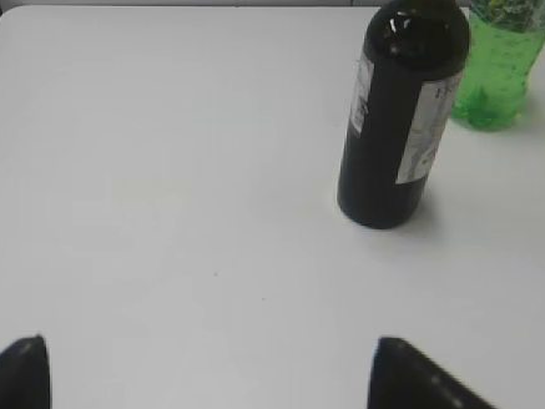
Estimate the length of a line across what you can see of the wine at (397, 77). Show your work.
True size ≈ 5.5 cm
Edge pixels: (360, 69), (456, 91)
Size in the image = √((456 - 360)² + (91 - 69)²) = 98 px
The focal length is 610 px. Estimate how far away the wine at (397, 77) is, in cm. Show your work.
Depth = focal length × true size / size in the image = 610 × 5.5 / 98 = 34.2 cm
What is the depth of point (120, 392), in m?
0.355
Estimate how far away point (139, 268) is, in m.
0.416
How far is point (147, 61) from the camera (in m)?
0.586
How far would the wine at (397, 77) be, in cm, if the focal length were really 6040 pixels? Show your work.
Depth = focal length × true size / size in the image = 6040 × 5.5 / 98 = 339.0 cm
